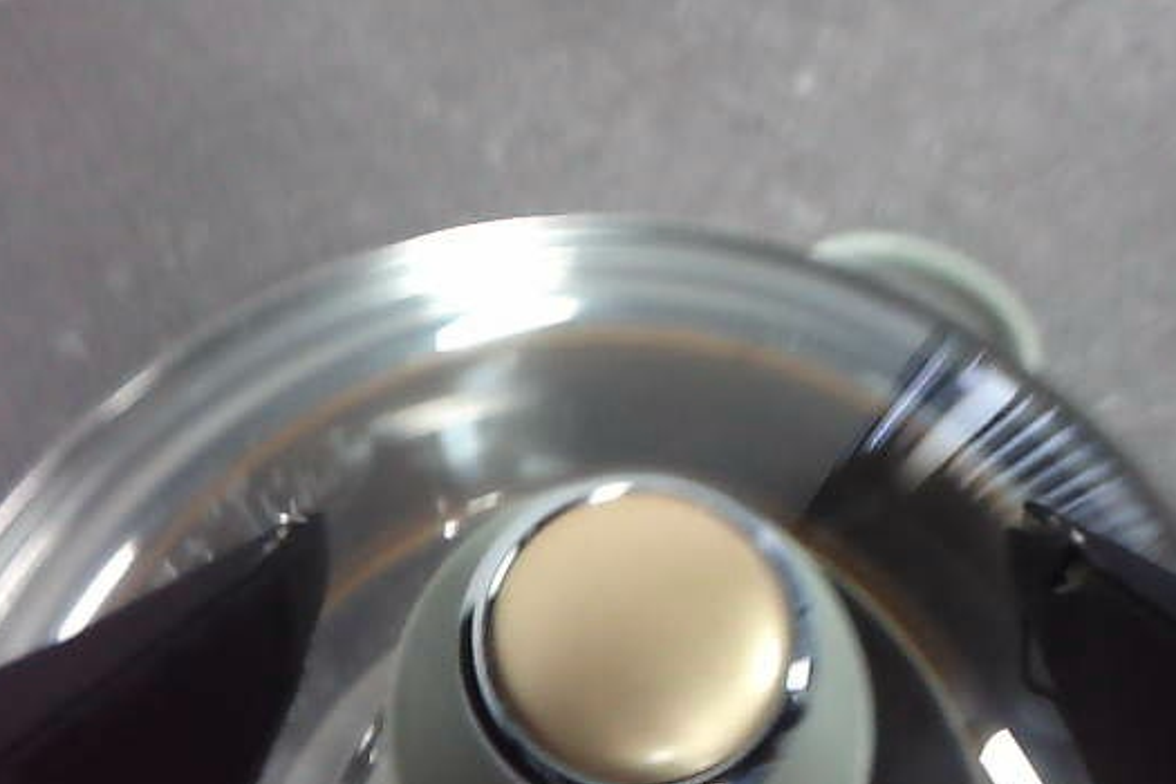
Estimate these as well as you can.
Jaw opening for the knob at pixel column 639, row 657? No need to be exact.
4 cm
